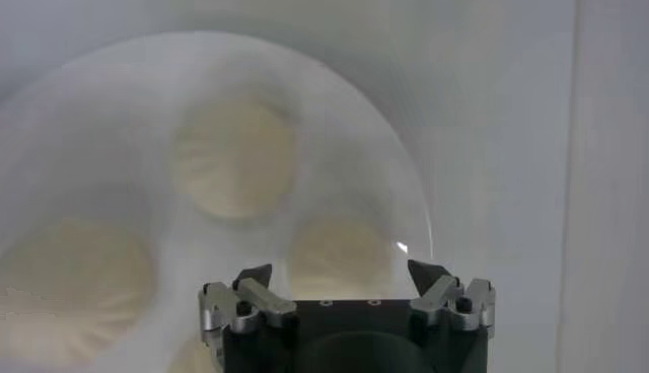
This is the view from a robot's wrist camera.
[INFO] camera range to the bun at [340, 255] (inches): 10.5
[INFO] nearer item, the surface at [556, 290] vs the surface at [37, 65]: surface at [37, 65]
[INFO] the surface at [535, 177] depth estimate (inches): 13.7
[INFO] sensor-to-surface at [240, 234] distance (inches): 9.6
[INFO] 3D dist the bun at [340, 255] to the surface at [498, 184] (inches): 7.2
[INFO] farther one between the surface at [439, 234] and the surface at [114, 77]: surface at [439, 234]
